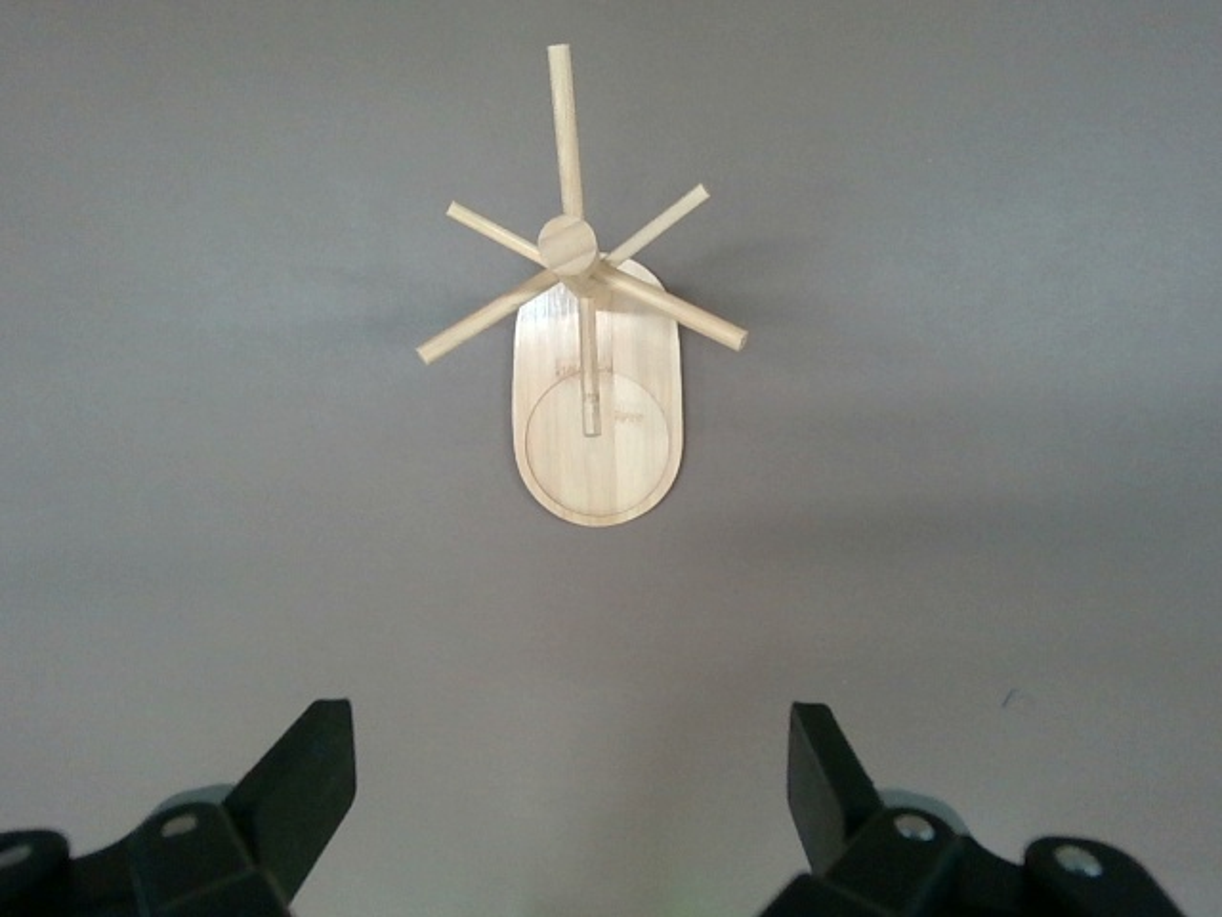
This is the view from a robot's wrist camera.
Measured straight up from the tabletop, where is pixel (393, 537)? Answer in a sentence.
Pixel (393, 537) is 0 mm above the tabletop.
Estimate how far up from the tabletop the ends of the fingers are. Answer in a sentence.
The tool tip's height over the tabletop is 456 mm.
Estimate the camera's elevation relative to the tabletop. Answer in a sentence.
The lens's height over the tabletop is 608 mm.
